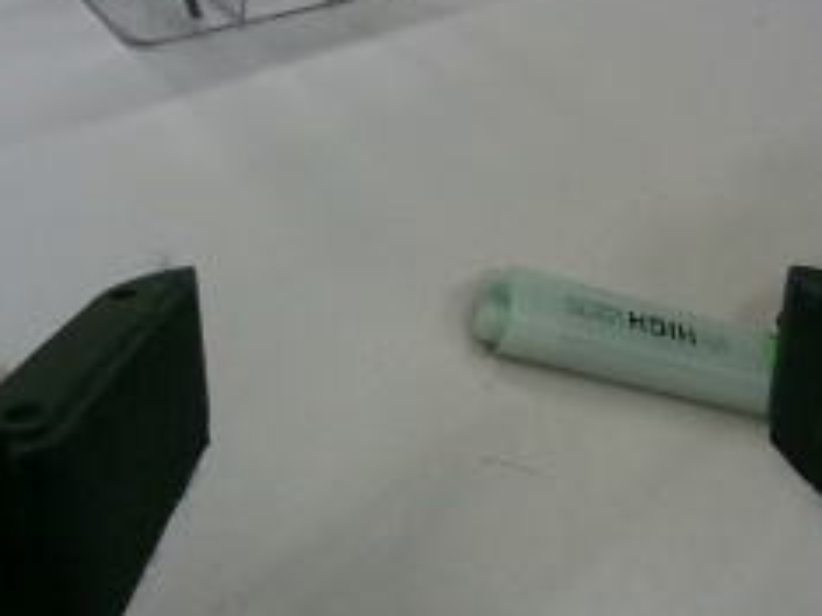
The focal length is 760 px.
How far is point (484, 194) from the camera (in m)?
0.248
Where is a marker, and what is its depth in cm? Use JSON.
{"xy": [561, 323], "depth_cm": 20.0}
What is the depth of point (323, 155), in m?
0.242
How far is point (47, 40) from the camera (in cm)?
25.0
